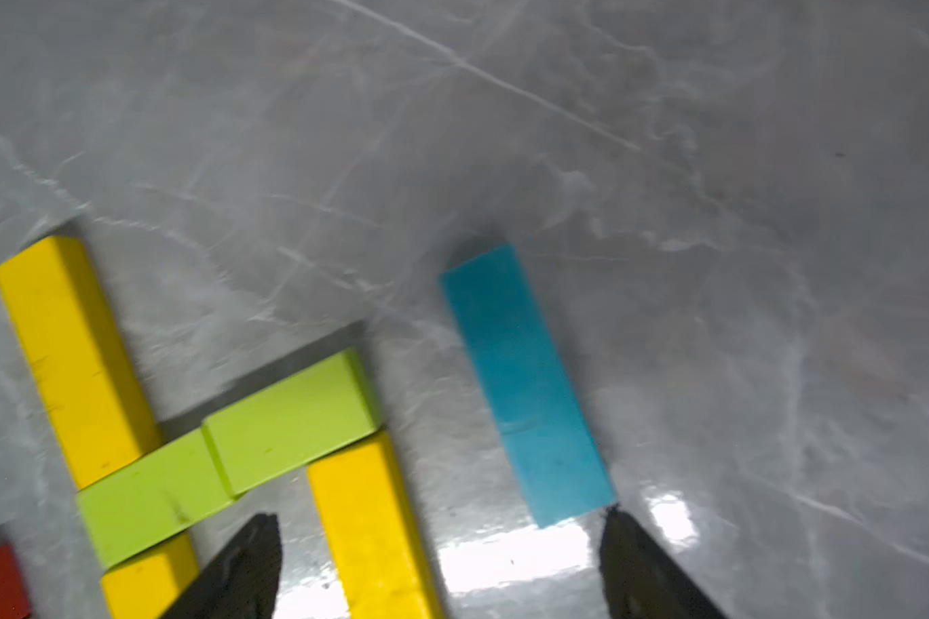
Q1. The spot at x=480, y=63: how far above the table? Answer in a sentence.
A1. Its height is 0.000m.

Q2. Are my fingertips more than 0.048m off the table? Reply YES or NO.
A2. YES

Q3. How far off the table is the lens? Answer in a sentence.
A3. The camera is at 0.176m.

